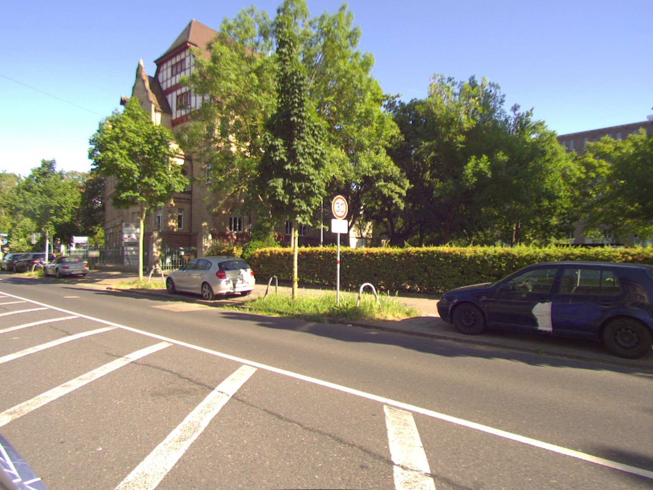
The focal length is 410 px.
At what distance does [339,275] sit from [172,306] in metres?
6.34

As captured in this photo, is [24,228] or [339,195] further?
[24,228]

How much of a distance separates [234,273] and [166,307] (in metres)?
2.35

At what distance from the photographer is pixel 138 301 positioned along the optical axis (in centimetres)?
1401

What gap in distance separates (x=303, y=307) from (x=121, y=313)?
4643mm

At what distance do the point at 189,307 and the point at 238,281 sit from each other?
179 cm

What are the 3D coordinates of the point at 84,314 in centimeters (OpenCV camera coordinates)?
(-598, 166, 998)

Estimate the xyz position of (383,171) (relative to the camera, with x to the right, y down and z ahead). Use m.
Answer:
(3.37, -4.27, 24.30)

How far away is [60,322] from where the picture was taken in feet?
28.1

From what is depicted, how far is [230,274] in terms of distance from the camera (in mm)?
13416

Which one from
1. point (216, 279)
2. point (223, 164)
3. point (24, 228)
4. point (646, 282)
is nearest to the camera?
point (646, 282)

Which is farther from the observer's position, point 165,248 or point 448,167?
point 165,248

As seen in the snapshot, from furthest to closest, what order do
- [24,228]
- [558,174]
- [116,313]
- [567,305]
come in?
[24,228], [558,174], [116,313], [567,305]

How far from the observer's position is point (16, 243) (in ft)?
188

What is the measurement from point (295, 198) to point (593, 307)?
7849 mm

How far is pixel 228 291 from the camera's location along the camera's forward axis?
13304 mm

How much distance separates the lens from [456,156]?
86.1 ft

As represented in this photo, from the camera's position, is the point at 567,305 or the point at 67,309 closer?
the point at 567,305

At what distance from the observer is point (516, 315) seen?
23.9 feet

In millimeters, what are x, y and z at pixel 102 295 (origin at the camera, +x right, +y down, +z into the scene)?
(-8769, 1902, 15828)

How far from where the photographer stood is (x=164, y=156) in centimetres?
1733

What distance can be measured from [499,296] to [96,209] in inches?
2966

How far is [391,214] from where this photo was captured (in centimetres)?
3254
